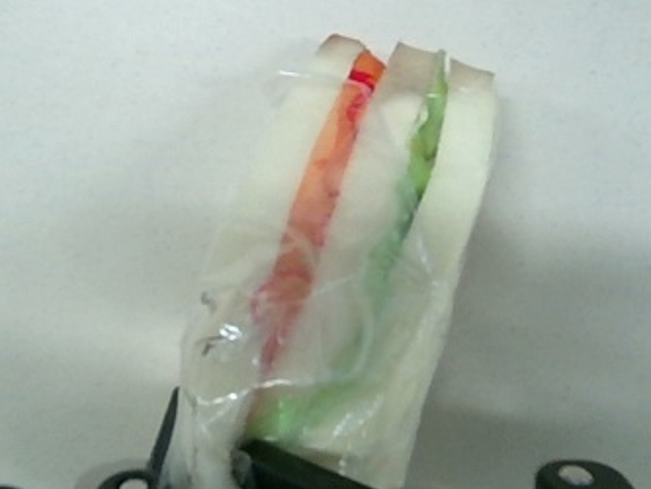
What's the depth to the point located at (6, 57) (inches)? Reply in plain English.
About 8.3 inches from the camera.

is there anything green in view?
Yes, a green strip

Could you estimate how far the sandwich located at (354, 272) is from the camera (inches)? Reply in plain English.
5.3 inches from the camera.

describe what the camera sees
A sandwich with orange-red and green fillings, in clear plastic wrap, sits against a plain white surface with black gripper parts at the bottom edge.

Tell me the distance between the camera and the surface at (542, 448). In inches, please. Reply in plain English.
It's roughly 8.9 inches from the lens.

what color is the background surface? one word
White

